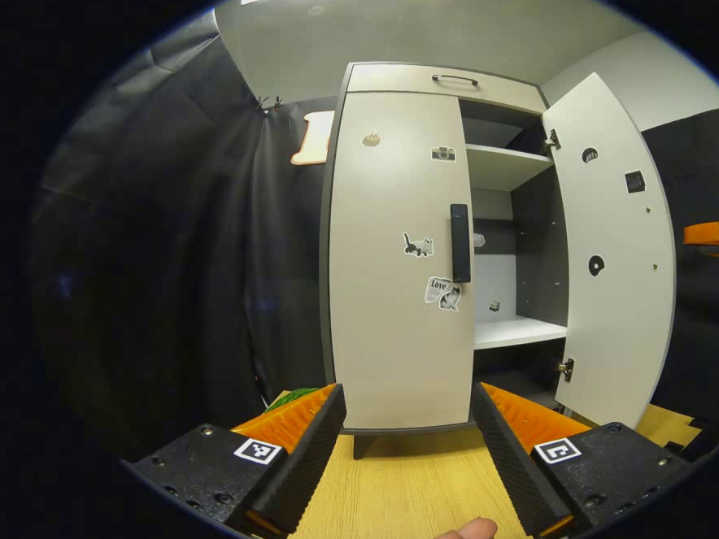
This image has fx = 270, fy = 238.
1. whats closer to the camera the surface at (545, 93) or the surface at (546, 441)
Closer: the surface at (546, 441)
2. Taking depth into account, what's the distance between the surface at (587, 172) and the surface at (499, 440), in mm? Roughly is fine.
Roughly 527 millimeters.
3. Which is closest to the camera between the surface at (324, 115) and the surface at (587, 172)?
The surface at (587, 172) is closer to the camera.
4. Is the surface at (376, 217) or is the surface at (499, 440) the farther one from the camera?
The surface at (376, 217) sits farther back.
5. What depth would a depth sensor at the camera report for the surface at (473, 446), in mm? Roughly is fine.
About 428 millimeters from the camera.
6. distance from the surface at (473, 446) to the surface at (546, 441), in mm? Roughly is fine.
Best guess: 567 millimeters.
